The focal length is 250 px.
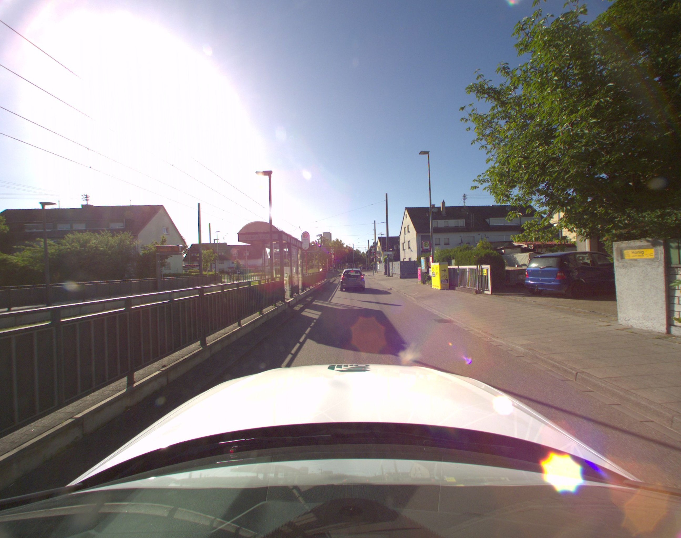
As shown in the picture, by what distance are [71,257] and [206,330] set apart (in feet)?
92.5

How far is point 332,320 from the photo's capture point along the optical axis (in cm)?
738

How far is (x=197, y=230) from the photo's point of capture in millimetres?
34296

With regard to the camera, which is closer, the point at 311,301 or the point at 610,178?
the point at 610,178

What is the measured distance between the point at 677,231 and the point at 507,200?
11.8 feet

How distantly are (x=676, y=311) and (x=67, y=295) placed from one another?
68.8 ft

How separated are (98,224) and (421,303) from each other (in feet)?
145

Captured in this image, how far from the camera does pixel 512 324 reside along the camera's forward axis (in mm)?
6096

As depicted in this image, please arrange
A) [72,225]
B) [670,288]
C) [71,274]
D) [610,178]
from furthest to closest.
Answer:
[72,225] → [71,274] → [610,178] → [670,288]

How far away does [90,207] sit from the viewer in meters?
38.4

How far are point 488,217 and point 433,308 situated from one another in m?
39.9

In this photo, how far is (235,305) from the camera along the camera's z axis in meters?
5.56

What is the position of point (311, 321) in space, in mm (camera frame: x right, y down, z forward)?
(-988, 1551, 7483)

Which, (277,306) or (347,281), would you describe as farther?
(347,281)

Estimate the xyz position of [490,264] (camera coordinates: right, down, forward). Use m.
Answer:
(6.06, -0.11, 10.66)

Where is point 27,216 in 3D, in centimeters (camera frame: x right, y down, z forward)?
(-4568, -717, 3658)

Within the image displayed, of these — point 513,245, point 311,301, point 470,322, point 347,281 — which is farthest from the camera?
point 513,245

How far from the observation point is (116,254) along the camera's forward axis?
83.9 ft

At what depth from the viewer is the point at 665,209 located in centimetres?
424

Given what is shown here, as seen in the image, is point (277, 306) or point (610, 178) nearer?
point (610, 178)

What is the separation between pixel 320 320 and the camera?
24.8ft

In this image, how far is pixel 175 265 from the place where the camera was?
42376 mm

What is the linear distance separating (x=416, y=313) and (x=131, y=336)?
7.41m
